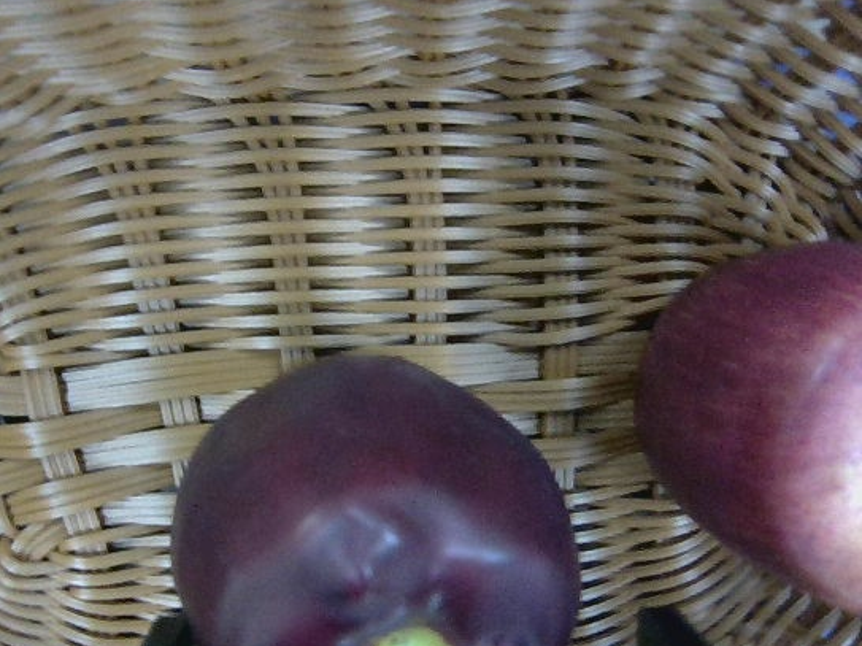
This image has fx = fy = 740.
Q1. Using pixel coordinates with the origin at the top-left corner, does the red apple at column 767, row 413 have a smaller x value than the dark maroon apple at column 380, row 540?
A1. no

Q2. Keeping the red apple at column 767, row 413 visible while masking the dark maroon apple at column 380, row 540, from which side of the image should a card slide in: left or right?
A2. left

